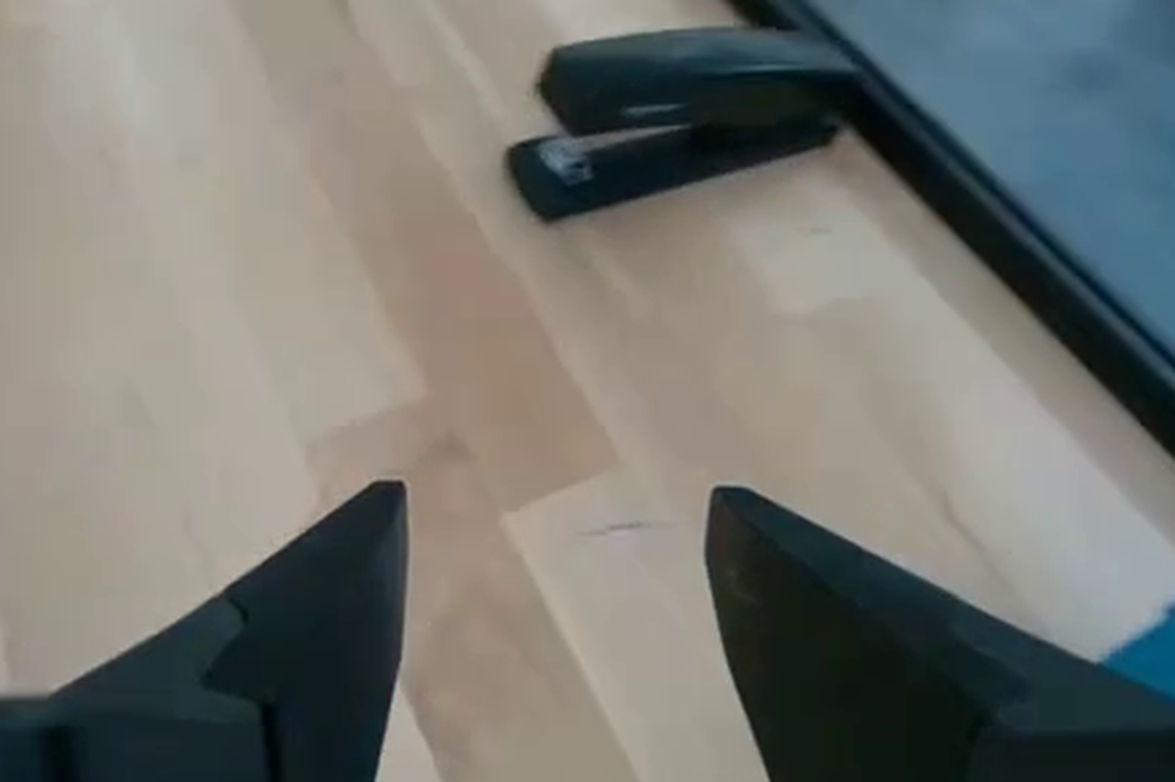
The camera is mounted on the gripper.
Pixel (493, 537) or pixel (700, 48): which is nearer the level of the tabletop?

pixel (493, 537)

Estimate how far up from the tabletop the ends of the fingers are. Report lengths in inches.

5.4 inches

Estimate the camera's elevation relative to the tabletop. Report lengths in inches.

9.3 inches

